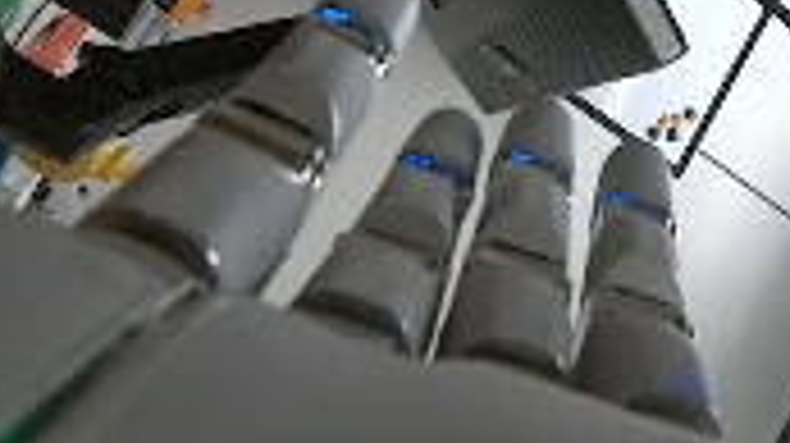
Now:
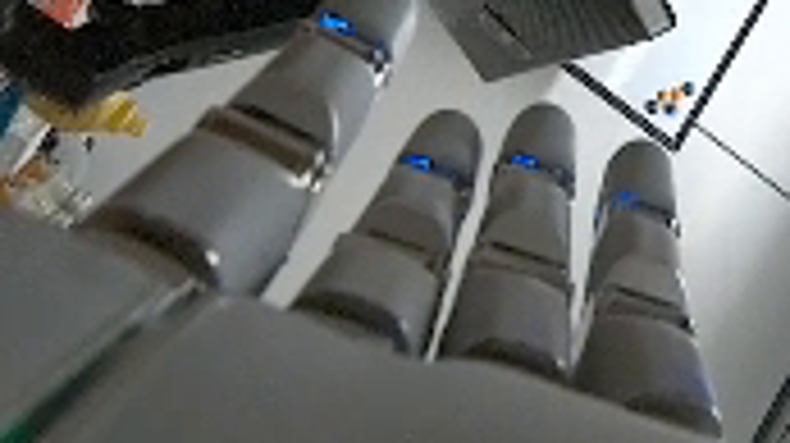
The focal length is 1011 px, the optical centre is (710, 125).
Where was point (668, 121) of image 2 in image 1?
[671, 146]
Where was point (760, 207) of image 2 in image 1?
[766, 229]
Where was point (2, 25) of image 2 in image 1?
out of view
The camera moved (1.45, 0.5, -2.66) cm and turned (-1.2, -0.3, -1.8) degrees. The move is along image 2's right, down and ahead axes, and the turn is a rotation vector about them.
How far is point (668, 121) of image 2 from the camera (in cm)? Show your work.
Same point in image 1: (671, 146)
Lens distortion: small
Without the rotation = (671, 146) rotated by (1.2, 0.3, 1.8) degrees = (676, 124)
Shift in x = 676 − 668 = 8 px, too small to triangulate
Depth ≈ 222.0 cm
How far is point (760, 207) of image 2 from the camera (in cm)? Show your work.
Same point in image 1: (766, 229)
Lens distortion: small, but non-square pixels can throw off triangulation
Depth ≈ 249.9 cm
